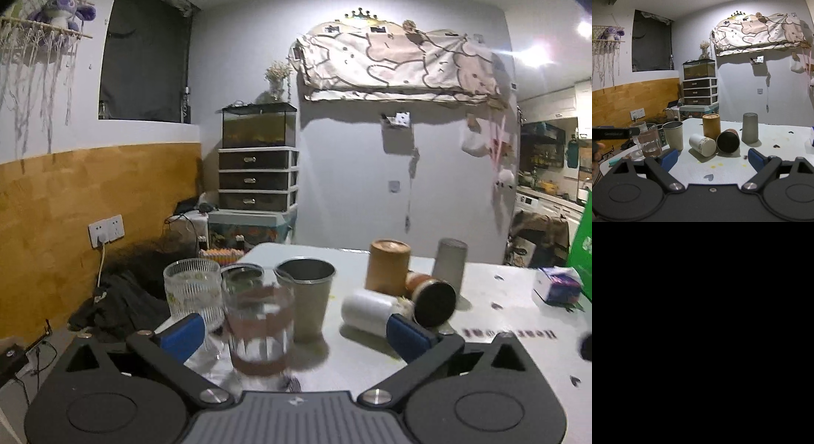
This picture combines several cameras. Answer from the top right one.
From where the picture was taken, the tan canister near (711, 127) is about 47.2 cm away.
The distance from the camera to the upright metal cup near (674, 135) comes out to 45.8 cm.
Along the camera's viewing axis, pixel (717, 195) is 4.8 cm out.
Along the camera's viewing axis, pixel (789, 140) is 43.8 cm out.
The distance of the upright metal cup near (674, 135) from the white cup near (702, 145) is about 11.9 cm.
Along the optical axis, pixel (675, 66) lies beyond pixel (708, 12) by 41.1 cm.
